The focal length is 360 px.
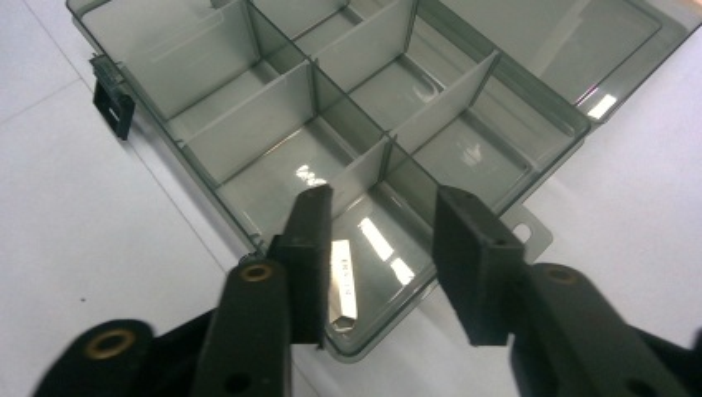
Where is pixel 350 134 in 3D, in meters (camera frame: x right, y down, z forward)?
(0.000, -0.030, 0.169)

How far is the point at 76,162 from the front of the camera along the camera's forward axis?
17.8 centimetres

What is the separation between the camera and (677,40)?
20.7cm

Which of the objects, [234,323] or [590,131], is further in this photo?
[590,131]

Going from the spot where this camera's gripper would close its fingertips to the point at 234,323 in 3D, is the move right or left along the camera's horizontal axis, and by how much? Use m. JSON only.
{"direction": "left", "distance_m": 0.027}

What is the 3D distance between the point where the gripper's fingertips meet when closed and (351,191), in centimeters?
4.3

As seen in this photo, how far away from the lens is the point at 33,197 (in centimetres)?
17.1

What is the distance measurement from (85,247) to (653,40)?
31.9 centimetres

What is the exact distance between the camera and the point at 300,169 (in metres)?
0.176

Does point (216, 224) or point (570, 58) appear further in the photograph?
point (570, 58)

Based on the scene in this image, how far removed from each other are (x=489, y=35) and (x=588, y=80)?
60 mm

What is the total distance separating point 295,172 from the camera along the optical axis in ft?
0.574

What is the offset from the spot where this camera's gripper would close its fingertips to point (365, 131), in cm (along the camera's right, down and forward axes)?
(-0.3, -3.5, 3.9)

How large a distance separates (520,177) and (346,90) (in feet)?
0.320

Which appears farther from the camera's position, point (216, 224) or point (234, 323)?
point (216, 224)

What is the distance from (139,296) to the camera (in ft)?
0.510

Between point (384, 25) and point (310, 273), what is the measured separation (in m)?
0.139

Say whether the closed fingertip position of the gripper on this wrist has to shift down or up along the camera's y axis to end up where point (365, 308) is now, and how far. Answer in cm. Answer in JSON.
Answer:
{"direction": "down", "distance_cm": 4.1}

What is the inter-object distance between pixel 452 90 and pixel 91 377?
14.2 centimetres

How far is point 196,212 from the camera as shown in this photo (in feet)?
0.554

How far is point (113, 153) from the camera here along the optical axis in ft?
0.589

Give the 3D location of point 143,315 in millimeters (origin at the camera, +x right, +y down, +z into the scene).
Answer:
(-89, 50, 153)

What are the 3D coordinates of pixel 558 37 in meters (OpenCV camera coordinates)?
(0.121, -0.093, 0.207)

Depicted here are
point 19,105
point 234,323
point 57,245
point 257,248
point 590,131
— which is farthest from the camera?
point 19,105

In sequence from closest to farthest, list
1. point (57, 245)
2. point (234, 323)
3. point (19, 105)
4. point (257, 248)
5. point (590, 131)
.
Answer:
1. point (234, 323)
2. point (257, 248)
3. point (590, 131)
4. point (57, 245)
5. point (19, 105)

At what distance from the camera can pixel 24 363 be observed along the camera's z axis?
147mm
